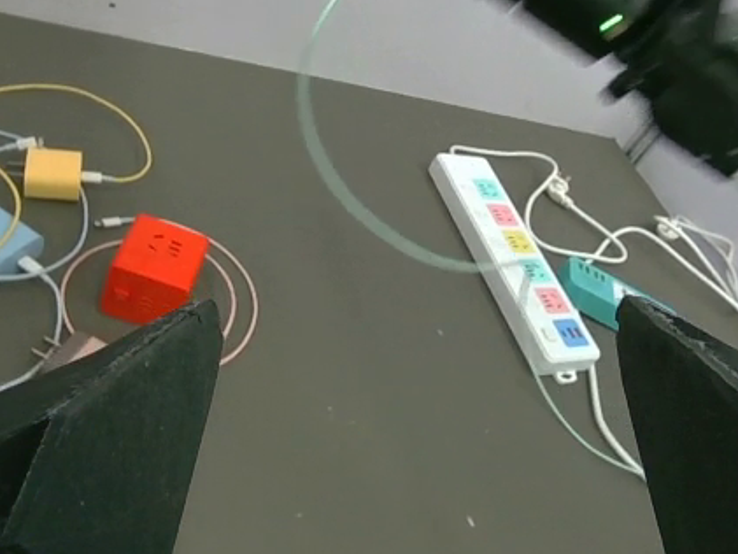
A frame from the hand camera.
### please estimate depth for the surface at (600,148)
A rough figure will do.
109 centimeters

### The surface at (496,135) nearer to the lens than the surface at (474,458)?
no

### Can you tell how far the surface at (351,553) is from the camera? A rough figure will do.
50 centimeters

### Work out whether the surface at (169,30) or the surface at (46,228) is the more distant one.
the surface at (169,30)

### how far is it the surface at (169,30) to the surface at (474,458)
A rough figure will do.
58 centimeters

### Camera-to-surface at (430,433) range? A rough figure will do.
59 centimeters

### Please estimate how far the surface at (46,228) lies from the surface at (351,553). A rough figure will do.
35 centimeters

